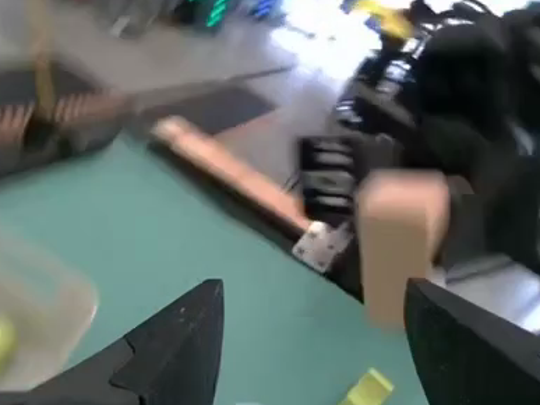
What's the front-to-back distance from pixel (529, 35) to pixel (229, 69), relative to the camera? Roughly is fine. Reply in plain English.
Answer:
Along the optical axis, pixel (229, 69) is offset behind pixel (529, 35) by 12 ft.
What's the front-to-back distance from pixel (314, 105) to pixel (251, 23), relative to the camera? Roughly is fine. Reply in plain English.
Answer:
Along the optical axis, pixel (251, 23) is offset behind pixel (314, 105) by 3 ft.
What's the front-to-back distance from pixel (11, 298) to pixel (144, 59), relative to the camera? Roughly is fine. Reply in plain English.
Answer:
Along the optical axis, pixel (144, 59) is offset behind pixel (11, 298) by 10 ft.
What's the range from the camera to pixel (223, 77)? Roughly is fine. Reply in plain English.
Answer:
The range from the camera to pixel (223, 77) is 12 ft.
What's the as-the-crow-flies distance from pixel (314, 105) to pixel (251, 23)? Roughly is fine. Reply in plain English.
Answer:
The distance from pixel (314, 105) to pixel (251, 23) is 5 ft.
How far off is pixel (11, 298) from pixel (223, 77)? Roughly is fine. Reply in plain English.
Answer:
A string stretched from pixel (223, 77) to pixel (11, 298) would measure 12 ft.
